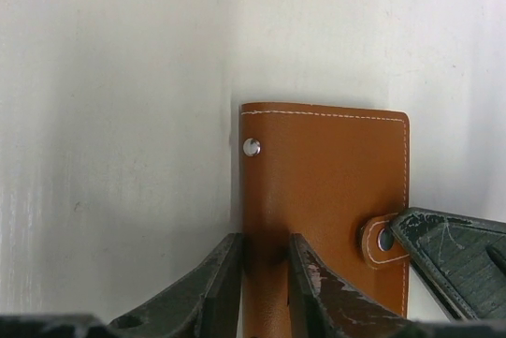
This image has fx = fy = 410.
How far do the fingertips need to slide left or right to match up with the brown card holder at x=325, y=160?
2.4 centimetres right, more or less.
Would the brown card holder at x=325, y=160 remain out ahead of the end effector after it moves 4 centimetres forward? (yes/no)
No
